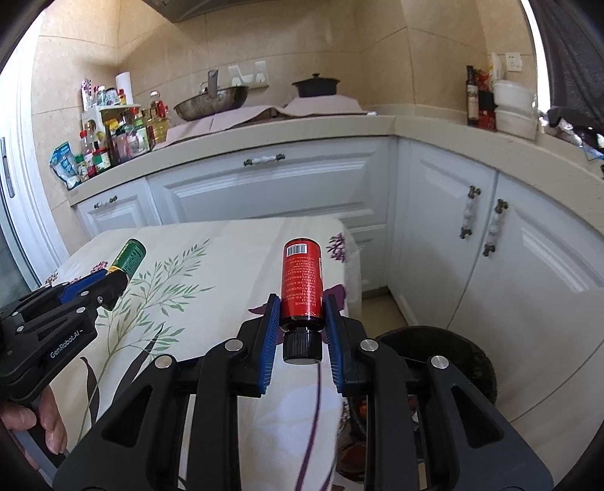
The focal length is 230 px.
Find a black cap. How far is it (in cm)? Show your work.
Position in the image: (302, 345)
Endpoints: (282, 345), (322, 345)
Span in the image = 322 - 282 = 40 px
Actual span ≈ 1.9 cm
Distance from the camera = focal length · actual span / span in the image = 230 · 1.9 / 40 = 10.9 cm
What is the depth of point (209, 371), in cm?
6.2
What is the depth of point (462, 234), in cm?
40.4
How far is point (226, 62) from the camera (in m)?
0.847
